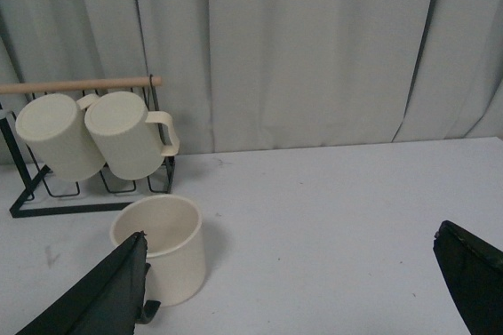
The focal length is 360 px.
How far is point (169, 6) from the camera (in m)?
0.493
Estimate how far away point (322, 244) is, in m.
0.454
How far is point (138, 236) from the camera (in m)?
0.096
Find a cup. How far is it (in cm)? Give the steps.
Position in the image: (169, 219)
Edges: (140, 200), (195, 292)
Size in pixels = sqrt((195 - 140)**2 + (292 - 200)**2) = 107 px
Actual size ~ 11.7 cm
Distance from the camera = focal length * actual size / size in pixels = 360 * 11.7 / 107 = 39.4 cm
